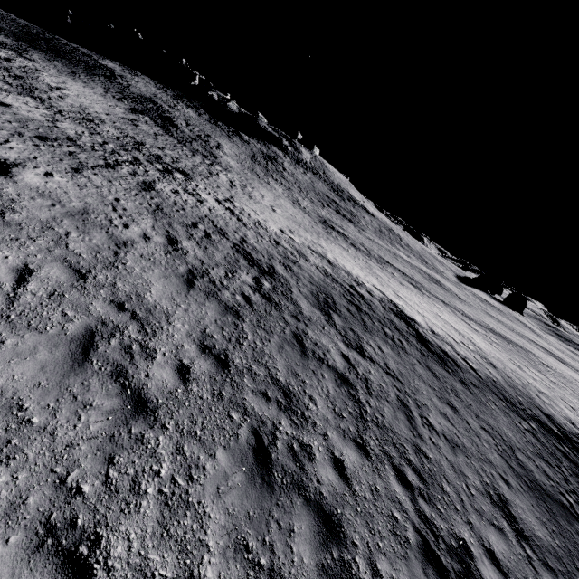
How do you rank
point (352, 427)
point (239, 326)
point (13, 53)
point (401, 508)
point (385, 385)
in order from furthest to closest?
1. point (13, 53)
2. point (385, 385)
3. point (239, 326)
4. point (352, 427)
5. point (401, 508)

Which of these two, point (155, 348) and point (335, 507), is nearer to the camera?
point (335, 507)

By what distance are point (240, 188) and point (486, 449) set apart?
89.8 feet

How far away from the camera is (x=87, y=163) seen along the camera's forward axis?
13.4 metres

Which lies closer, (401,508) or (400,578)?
(400,578)

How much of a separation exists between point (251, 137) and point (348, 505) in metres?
70.4

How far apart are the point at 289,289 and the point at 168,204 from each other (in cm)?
741

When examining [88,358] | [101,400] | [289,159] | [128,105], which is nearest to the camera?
[101,400]

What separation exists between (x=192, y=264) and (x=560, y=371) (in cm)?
3718

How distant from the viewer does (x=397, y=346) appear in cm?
1330

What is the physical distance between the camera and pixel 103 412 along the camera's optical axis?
4.98 metres

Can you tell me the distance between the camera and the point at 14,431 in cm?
419

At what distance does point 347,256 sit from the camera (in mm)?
26594

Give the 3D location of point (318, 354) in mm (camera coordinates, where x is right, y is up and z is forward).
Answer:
(971, -2137, 9562)

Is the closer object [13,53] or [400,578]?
[400,578]

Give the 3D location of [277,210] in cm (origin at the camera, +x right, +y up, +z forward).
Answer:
(-124, 802, 2931)

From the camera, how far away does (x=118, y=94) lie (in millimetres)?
38188

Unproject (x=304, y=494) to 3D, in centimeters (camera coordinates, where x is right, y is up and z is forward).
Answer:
(29, -398, 562)

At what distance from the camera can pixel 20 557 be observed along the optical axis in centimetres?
336

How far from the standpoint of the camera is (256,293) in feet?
35.7

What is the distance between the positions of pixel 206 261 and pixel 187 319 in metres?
3.73

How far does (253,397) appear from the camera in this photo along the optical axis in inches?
269

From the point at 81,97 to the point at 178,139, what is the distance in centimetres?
958
